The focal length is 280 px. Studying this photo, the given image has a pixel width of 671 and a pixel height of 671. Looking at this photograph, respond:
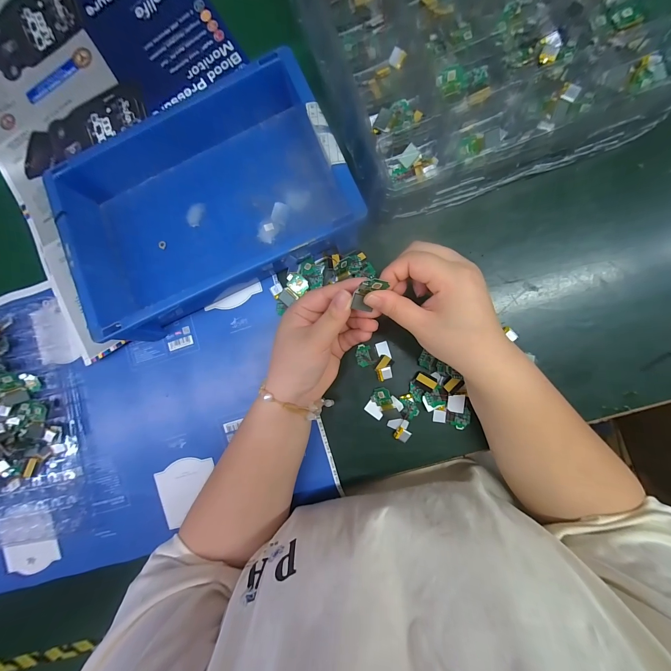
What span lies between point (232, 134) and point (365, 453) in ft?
1.377

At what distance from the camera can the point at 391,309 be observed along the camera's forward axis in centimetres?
23.5

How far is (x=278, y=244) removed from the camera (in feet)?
1.077

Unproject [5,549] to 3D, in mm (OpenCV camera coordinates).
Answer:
(-426, 277, 366)

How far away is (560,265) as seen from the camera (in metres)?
0.313

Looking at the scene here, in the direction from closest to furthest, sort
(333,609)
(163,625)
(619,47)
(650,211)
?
(333,609), (163,625), (619,47), (650,211)

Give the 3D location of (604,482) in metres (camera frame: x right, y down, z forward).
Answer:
(0.232, 0.127, 0.244)

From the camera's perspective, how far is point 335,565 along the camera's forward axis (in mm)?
198

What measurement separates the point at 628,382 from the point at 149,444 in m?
0.556

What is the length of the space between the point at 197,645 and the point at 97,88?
640mm

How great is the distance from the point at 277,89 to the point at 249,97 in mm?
34

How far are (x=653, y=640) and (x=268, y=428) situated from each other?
281 mm

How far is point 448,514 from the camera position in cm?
22.7

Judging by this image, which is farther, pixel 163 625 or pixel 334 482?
pixel 334 482

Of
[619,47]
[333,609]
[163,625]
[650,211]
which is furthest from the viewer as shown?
[650,211]

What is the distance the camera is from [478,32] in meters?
0.287

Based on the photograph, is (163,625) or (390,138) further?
(390,138)

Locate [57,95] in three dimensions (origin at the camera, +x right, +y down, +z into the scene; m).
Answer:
(-0.399, -0.344, 0.407)

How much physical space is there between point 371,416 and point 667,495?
564 millimetres

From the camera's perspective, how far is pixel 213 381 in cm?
35.0

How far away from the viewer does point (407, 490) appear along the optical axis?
269 millimetres

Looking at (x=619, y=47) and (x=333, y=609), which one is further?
(x=619, y=47)

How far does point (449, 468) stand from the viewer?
333 millimetres
